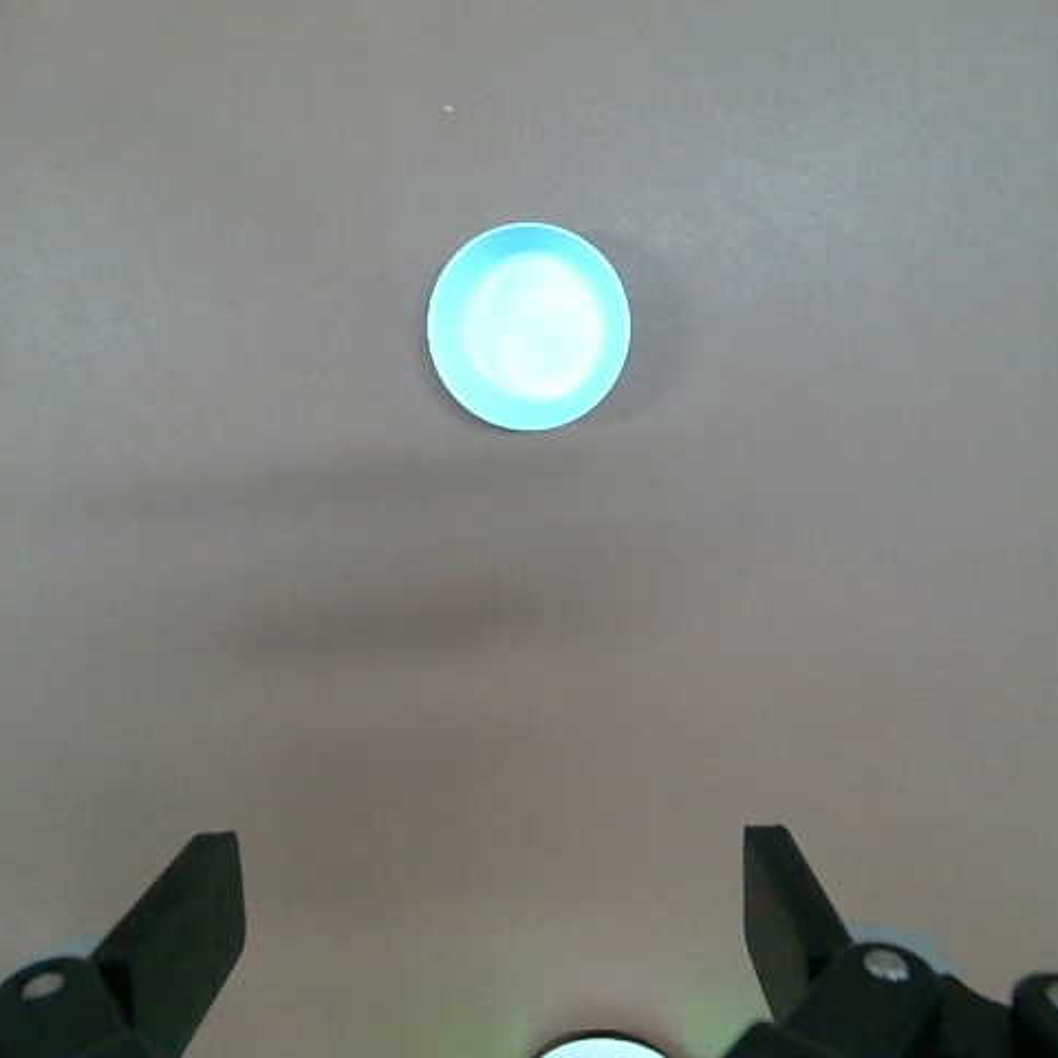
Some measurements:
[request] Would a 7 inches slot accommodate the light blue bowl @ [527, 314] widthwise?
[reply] Yes
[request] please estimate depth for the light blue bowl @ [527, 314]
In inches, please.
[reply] 20.9
